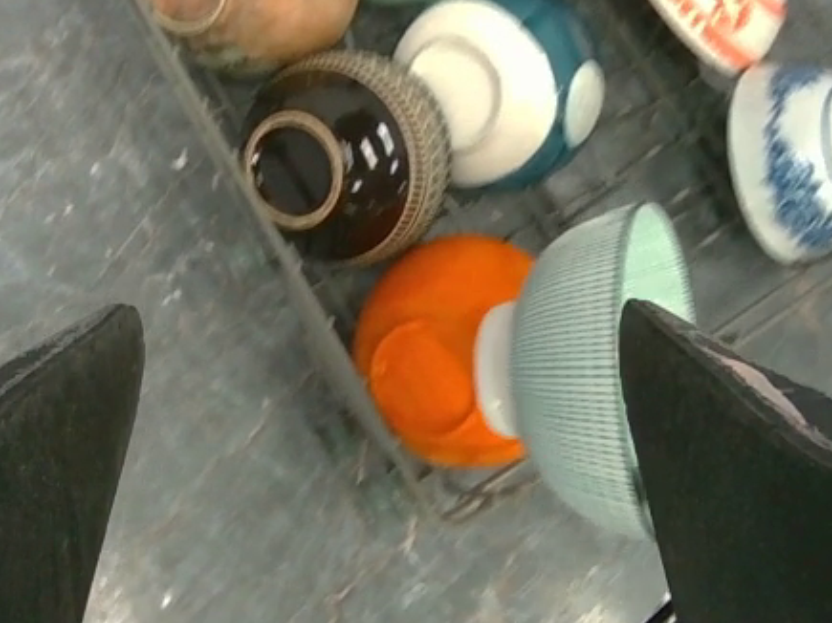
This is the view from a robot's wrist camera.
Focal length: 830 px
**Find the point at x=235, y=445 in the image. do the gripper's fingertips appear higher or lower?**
In the image, the gripper's fingertips appear higher than the point at x=235, y=445.

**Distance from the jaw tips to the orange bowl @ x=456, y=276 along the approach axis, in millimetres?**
I'd say 140 mm.

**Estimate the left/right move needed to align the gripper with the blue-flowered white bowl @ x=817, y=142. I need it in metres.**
0.228 m to the right, approximately.

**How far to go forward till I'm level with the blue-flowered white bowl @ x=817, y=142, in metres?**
The blue-flowered white bowl @ x=817, y=142: 0.221 m.

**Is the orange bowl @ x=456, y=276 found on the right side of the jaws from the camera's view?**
yes

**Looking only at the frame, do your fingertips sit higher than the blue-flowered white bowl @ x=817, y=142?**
No.

